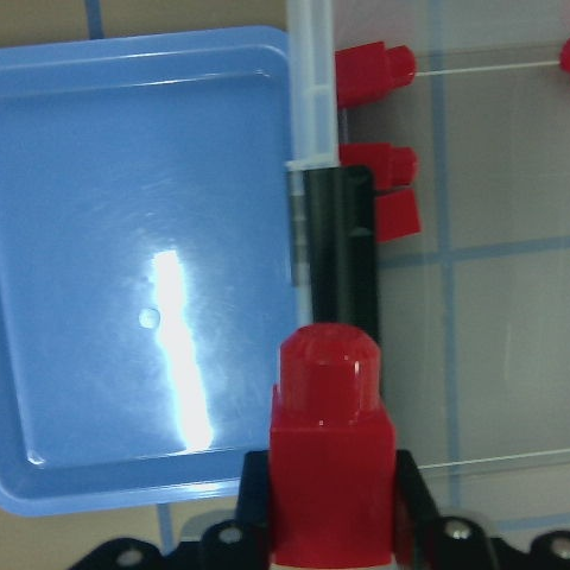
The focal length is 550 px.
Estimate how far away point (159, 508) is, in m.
0.445
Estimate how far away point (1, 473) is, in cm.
40.8
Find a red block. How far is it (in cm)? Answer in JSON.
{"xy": [333, 432], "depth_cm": 13.8}
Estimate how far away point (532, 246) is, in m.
0.425
